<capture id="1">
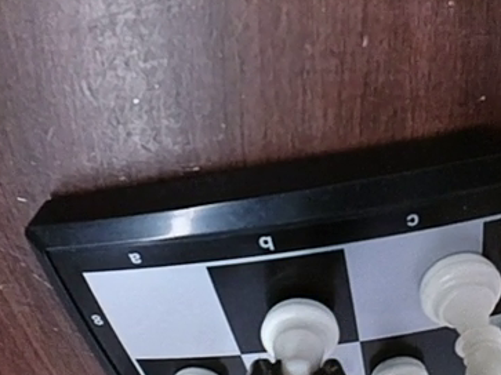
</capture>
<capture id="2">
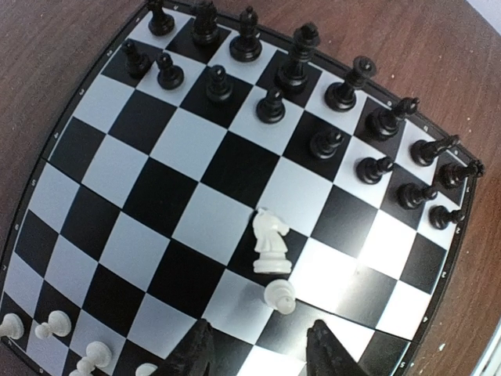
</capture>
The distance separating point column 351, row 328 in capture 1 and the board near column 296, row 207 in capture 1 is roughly 38mm.
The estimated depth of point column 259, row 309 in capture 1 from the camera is 112mm.
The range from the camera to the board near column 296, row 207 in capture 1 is 97mm.
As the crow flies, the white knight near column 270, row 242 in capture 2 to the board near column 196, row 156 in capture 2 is 58mm.
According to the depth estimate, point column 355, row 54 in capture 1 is 96mm from the camera.
